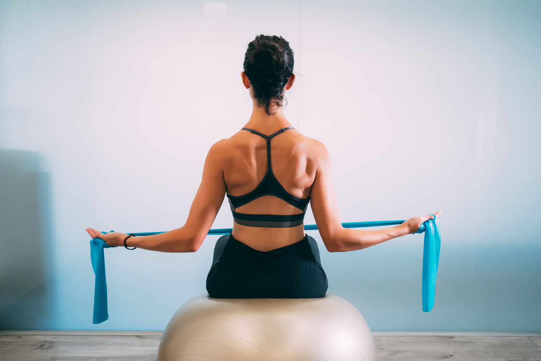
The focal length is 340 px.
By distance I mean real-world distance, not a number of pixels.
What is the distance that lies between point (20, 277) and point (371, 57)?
2.77 meters

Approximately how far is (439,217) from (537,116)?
91 centimetres

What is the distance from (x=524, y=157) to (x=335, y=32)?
1505mm

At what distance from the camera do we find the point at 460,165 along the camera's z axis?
2275 millimetres

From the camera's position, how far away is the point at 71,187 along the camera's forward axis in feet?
7.41

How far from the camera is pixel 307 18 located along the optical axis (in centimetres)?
216

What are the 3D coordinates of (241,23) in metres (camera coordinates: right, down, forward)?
(-0.18, -0.99, 2.16)

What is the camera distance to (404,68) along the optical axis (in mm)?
2193

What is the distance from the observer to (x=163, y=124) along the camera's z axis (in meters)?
2.21

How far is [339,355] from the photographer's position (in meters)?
1.11

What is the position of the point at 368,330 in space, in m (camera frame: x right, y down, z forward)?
(0.38, 0.57, 1.32)

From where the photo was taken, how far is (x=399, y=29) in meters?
2.17

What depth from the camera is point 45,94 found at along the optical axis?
7.21ft

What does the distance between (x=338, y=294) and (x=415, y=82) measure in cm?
150

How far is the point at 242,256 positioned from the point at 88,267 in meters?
1.56

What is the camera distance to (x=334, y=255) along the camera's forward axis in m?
2.36

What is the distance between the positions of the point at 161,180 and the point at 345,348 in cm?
158

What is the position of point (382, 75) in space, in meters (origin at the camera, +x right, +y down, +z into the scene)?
(0.72, -0.67, 2.20)
